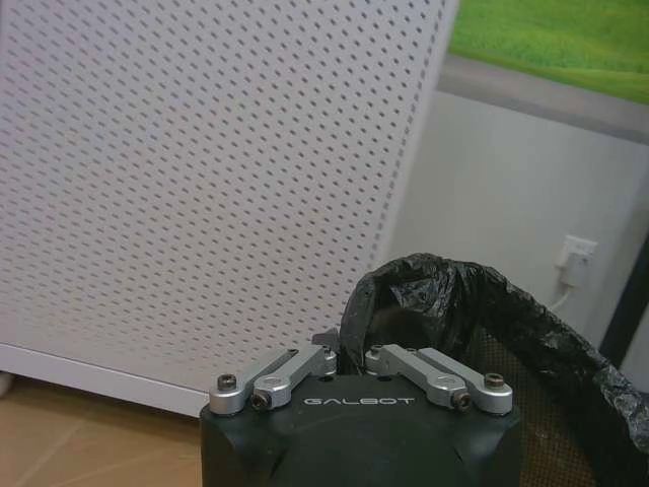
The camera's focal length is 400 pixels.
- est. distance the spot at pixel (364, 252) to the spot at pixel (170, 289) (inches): 10.3
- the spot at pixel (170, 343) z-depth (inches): 21.5
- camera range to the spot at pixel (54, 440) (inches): 21.2
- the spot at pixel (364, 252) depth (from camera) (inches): 20.3
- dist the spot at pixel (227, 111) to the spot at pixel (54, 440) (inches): 19.7
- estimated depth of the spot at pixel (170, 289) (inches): 20.9
